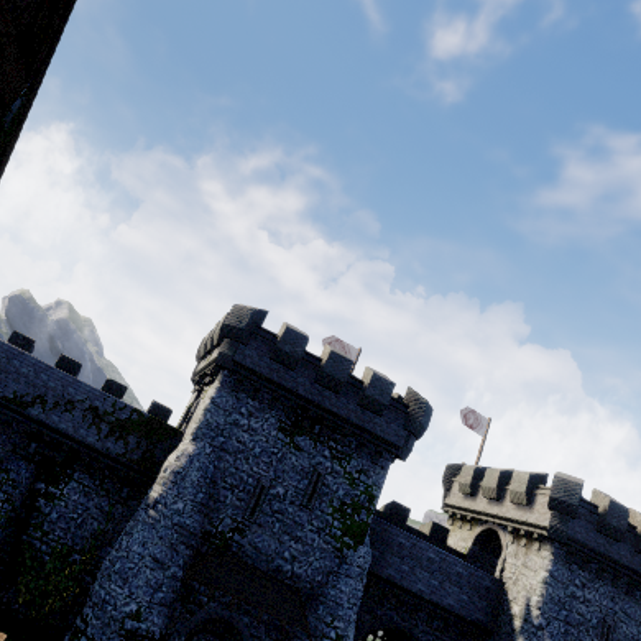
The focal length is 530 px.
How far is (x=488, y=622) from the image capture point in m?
31.3

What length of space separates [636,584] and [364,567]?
15544mm

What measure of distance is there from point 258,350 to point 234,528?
8.20 meters

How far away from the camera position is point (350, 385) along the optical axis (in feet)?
90.3

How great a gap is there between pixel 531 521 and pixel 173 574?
19994 mm

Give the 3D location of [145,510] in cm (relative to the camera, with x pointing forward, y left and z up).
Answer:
(2330, 797, -844)

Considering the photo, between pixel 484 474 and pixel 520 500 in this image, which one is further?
pixel 484 474

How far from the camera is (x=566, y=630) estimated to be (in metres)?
29.7

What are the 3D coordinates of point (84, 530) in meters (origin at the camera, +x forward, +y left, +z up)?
(24.96, 11.54, -10.11)

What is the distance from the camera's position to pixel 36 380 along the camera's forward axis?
24.9 meters

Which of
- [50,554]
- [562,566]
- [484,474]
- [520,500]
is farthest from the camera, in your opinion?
[484,474]

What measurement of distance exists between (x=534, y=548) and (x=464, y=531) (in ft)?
21.2

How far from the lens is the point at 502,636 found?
30646 millimetres

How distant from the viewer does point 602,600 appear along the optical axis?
1213 inches

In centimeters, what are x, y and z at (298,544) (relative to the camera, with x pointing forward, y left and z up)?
(2552, 129, -1046)

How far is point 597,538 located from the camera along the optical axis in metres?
30.9

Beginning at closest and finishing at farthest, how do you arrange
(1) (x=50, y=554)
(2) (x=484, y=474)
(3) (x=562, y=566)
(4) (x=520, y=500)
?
(1) (x=50, y=554)
(3) (x=562, y=566)
(4) (x=520, y=500)
(2) (x=484, y=474)

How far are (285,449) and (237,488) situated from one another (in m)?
2.92

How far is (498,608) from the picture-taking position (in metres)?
31.7

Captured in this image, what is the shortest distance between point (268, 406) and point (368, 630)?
1312cm

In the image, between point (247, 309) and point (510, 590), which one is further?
point (510, 590)

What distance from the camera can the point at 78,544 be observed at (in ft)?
81.2

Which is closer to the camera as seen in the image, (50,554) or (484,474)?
(50,554)
